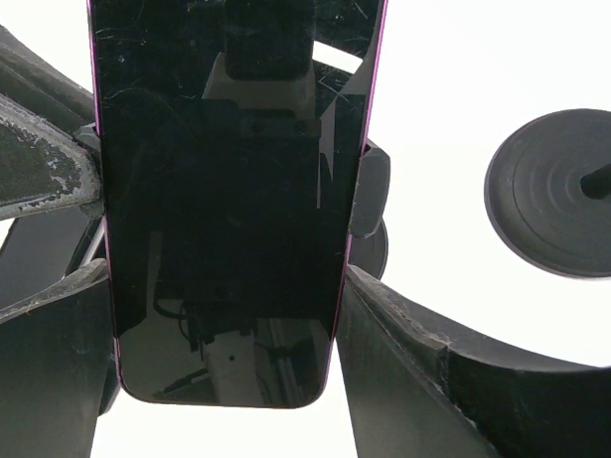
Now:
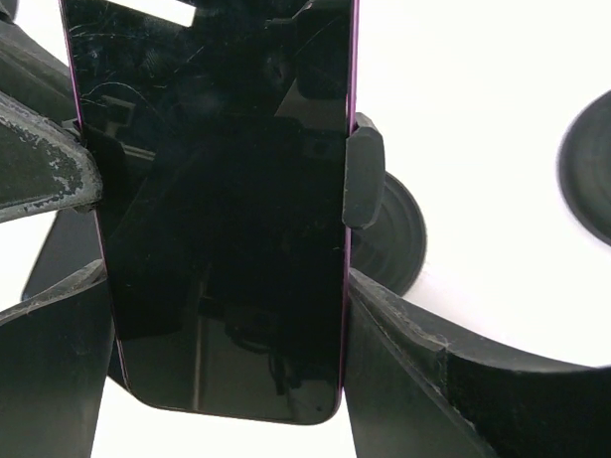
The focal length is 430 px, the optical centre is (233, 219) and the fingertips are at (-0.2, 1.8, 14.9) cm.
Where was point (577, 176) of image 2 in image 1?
[500, 199]
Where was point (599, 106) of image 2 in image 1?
[516, 138]
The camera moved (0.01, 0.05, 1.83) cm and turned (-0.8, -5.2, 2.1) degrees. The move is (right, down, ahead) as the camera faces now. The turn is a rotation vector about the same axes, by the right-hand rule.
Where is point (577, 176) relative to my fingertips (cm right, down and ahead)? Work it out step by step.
Match in image 1: (500, 199)
Lens distortion: small, but there's too little parallax to triangulate reliably
Depth ≈ 25.5 cm
Right of the camera ≈ 20.7 cm
Down from the camera ≈ -2.6 cm
From the fingertips = (right, down, depth) - fingertips = (20.7, -2.6, 25.5) - (-0.2, 1.8, 14.9) = (20.9, -4.4, 10.6) cm
Between the fingers? no
